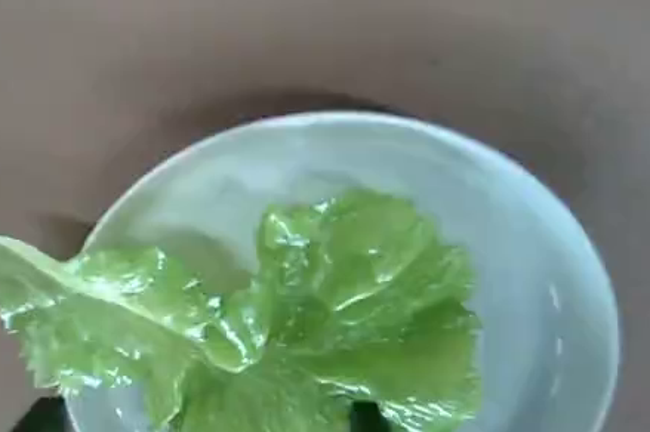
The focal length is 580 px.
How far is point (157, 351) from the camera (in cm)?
19.1
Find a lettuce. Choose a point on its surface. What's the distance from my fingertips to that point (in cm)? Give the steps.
Where the fingertips would meet: pixel (210, 416), depth ≈ 15.6 cm
Lettuce: pixel (351, 311), depth ≈ 18.7 cm
Forward = object depth - fingertip depth = 18.7 - 15.6 = 3.1 cm
Right of the fingertips ≈ 4.4 cm
Down from the fingertips ≈ -2.4 cm
Total distance = √(forward² + right² + down²) = √(3.1² + 4.4² + (-2.4)²) = 5.9 cm
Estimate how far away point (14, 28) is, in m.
0.171
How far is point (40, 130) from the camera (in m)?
0.183
